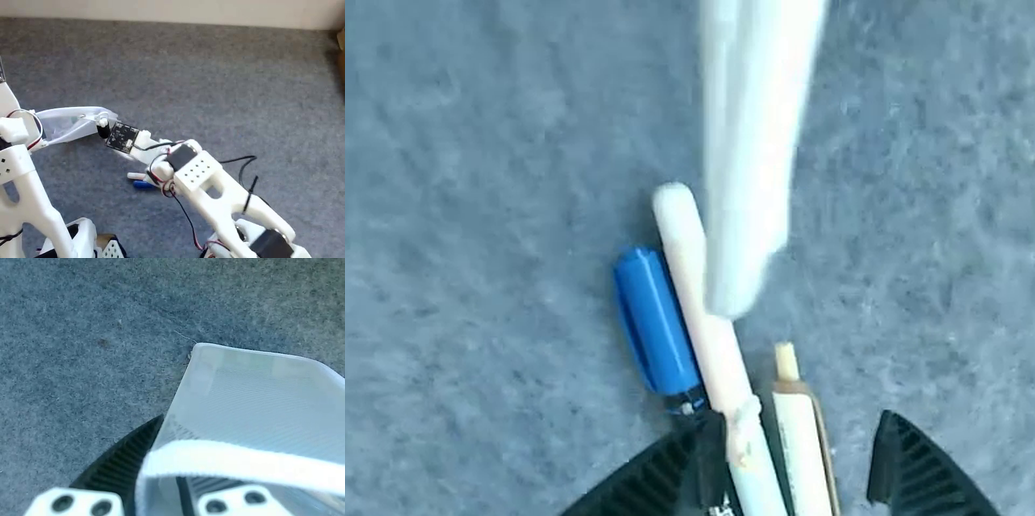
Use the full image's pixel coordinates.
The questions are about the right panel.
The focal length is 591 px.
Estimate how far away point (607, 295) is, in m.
0.165
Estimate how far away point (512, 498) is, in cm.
17.0
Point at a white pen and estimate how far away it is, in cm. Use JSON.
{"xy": [710, 328], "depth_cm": 16.1}
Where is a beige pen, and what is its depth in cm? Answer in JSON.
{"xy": [805, 460], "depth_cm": 17.1}
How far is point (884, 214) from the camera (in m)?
0.171
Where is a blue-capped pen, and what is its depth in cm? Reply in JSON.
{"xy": [654, 321], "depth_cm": 15.8}
